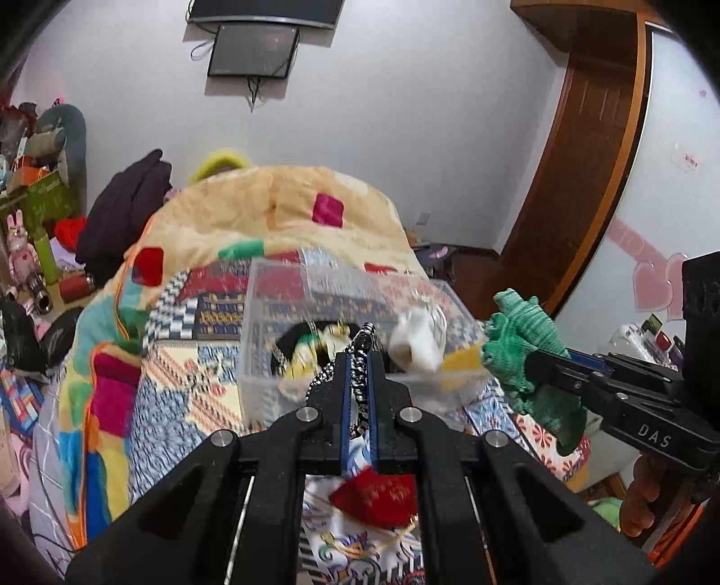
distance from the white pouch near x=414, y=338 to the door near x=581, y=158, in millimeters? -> ~2084 mm.
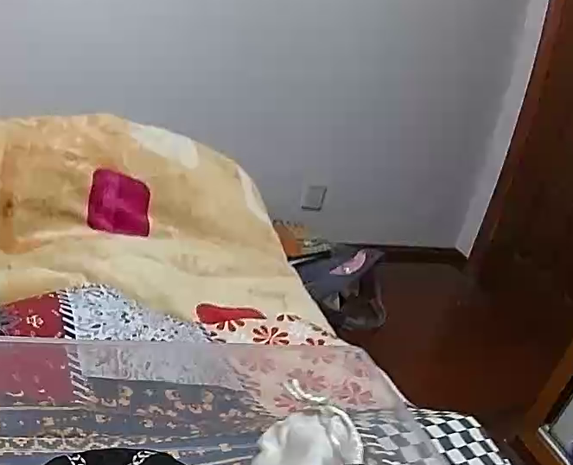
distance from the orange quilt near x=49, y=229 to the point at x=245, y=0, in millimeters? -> ~1121 mm.
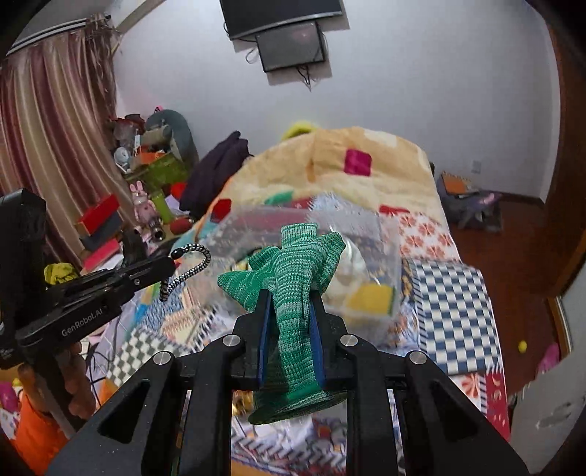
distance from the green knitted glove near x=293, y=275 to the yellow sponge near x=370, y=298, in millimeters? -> ~114 mm.
